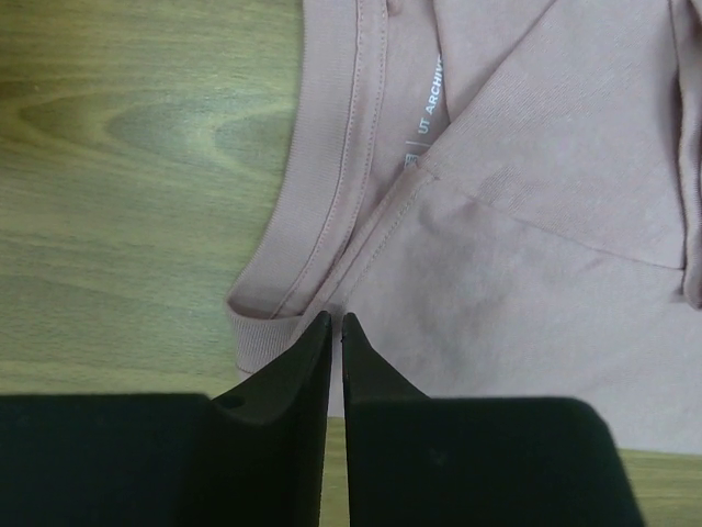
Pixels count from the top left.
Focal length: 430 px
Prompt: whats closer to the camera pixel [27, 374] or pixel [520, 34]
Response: Pixel [520, 34]

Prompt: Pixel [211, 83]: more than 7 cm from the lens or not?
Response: Yes

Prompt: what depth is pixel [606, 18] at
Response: 13.8 cm

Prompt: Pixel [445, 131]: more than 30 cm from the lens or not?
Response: No

